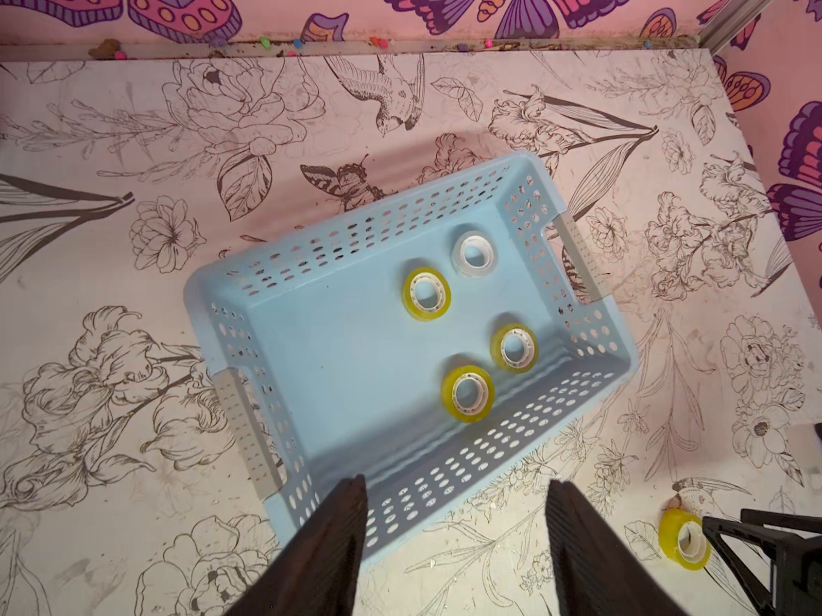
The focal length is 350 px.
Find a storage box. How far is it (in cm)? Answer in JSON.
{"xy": [328, 341], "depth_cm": 31.3}
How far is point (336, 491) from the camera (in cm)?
8.7
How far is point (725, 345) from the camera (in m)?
0.426
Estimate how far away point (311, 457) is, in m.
0.292
